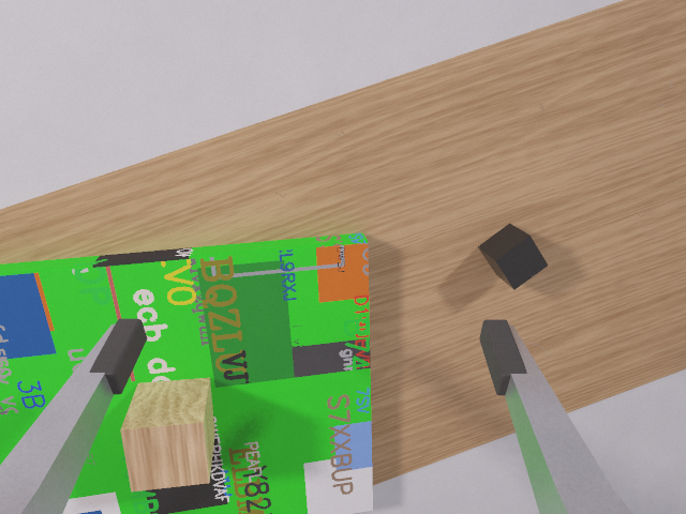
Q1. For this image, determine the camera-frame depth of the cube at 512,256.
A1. Around 21.6 cm.

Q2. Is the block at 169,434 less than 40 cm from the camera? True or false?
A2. True

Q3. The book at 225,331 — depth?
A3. About 21.4 cm from the camera.

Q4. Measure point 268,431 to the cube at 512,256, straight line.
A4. I get 14.0 cm.

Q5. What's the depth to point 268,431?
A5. About 23.6 cm.

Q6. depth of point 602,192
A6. 23.4 cm, roughly.

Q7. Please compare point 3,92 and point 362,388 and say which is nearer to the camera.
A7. Point 3,92 sits closer.

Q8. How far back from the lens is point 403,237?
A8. 22.5 cm.

